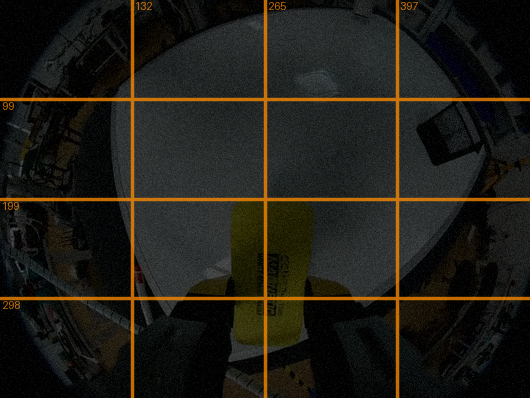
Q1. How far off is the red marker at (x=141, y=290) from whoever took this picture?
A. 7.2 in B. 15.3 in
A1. A

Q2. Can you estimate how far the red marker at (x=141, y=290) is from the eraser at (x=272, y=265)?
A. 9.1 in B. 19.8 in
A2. A

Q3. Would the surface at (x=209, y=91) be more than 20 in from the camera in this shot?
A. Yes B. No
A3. B

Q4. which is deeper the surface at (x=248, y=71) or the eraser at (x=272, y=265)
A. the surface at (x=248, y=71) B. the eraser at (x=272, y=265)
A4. A

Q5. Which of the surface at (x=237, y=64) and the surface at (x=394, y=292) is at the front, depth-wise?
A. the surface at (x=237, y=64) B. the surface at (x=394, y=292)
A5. B

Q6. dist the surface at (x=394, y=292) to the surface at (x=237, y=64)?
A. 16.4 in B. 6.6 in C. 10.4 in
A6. A

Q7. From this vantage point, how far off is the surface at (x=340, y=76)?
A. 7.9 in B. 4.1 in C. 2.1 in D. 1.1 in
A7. A

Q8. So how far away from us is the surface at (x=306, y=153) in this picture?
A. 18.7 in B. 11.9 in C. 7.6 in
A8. C

